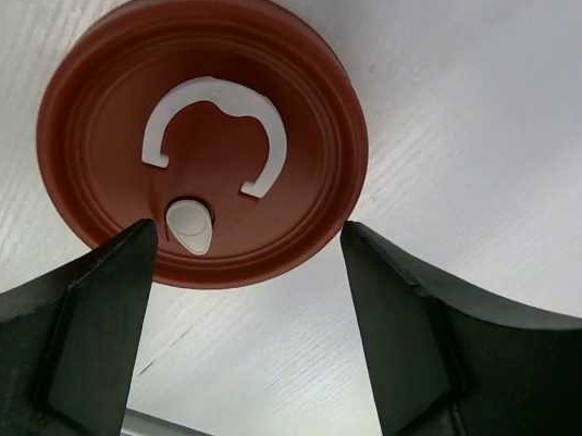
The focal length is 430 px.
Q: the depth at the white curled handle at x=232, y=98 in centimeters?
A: 13.3
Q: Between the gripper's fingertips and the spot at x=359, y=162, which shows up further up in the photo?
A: the spot at x=359, y=162
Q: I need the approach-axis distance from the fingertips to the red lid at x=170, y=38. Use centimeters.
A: 3.0
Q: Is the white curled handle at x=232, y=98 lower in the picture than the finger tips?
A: no
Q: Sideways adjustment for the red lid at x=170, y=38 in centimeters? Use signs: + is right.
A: -2.4
